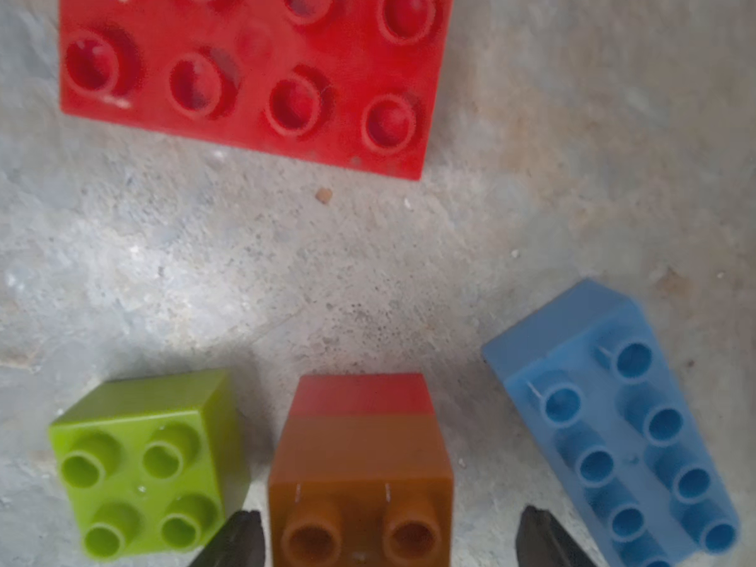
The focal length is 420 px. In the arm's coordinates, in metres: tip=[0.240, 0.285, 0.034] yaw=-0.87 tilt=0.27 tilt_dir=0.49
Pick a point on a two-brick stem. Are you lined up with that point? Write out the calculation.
Two-brick stem: at (361, 475)
Where the gripper would land: (391, 529)
Gap right in the picture ~ -0.006 m
Gap up in the picture ~ 0.025 m
Picture right, in the arm's axes = (cos(yaw), sin(yaw)) = (cos(-0.87), sin(-0.87)) = (0.645, -0.764)
Picture up, in the arm's axes = (-sin(yaw), cos(yaw)) = (0.764, 0.645)
Move = gap right * picture right + gap up * picture up = -0.006 * (0.645, -0.764) + 0.025 * (0.764, 0.645) = (0.015, 0.021) m
New position = tip + move = (0.240, 0.285) + (0.015, 0.021) = (0.255, 0.306) m
Length of the move = sqrt(0.015**2 + 0.021**2) = 0.026 m
Lined up (within 0.02 m)? 0.026 >= 0.02, so no
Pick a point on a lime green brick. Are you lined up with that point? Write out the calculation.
Lime green brick: at (142, 461)
Where the gripper would land: (391, 529)
Gap right in the picture ~ -0.052 m
Gap up in the picture ~ 0.018 m
Picture right, in the arm's axes = (cos(yaw), sin(yaw)) = (cos(-0.87), sin(-0.87)) = (0.645, -0.764)
Picture up, in the arm's axes = (-sin(yaw), cos(yaw)) = (0.764, 0.645)
Move = gap right * picture right + gap up * picture up = -0.052 * (0.645, -0.764) + 0.018 * (0.764, 0.645) = (-0.020, 0.051) m
New position = tip + move = (0.240, 0.285) + (-0.020, 0.051) = (0.220, 0.336) m
Length of the move = sqrt((-0.020)**2 + 0.051**2) = 0.055 m
Lined up (within 0.02 m)? 0.055 >= 0.02, so no
